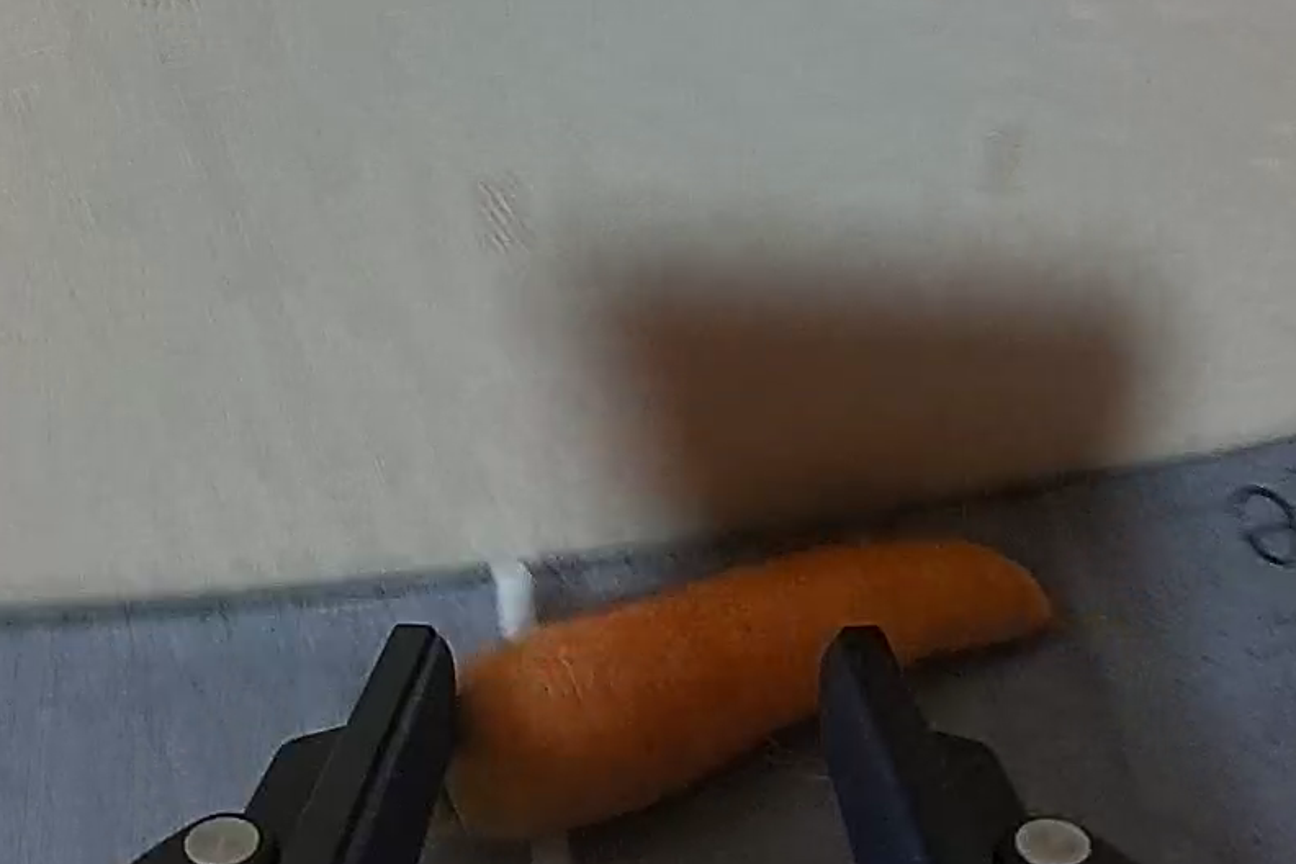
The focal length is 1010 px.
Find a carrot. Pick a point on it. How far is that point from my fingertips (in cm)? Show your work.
Where the fingertips would meet: pixel (649, 659), depth ~ 12.9 cm
Carrot: pixel (601, 712), depth ~ 12.1 cm
Forward = object depth - fingertip depth = 12.1 - 12.9 = -0.8 cm
Right of the fingertips ~ -0.6 cm
Down from the fingertips ~ 0.5 cm
Straight-line distance = sqrt(forward**2 + right**2 + down**2) = sqrt((-0.8)**2 + (-0.6)**2 + 0.5**2) = 1.1 cm
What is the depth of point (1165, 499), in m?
0.166
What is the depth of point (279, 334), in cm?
13.4
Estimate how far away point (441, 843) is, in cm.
13.2
